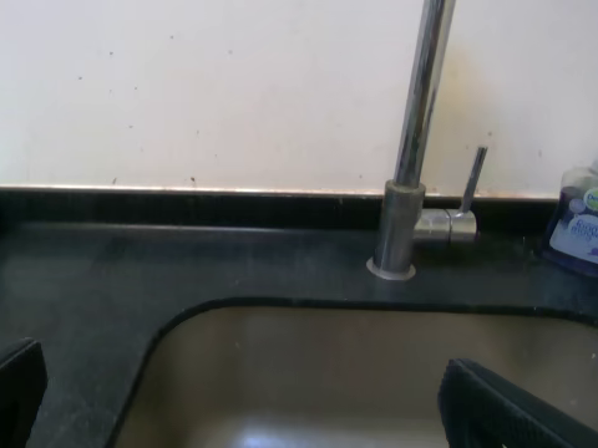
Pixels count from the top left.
Q1. If I wanted my jaws lined up with the faucet, how far would I slide sideways? (Unit: cm) Reply in plain English.
A1. The side-to-side move that centers the gripper on the faucet is 17.1 cm right.

Q2. Along the tool's pointing axis, how far past the tip is the faucet? (Unit: cm) Reply in plain English.
A2. Along where the gripper points, the separation between its tips and the faucet is 31.2 cm.

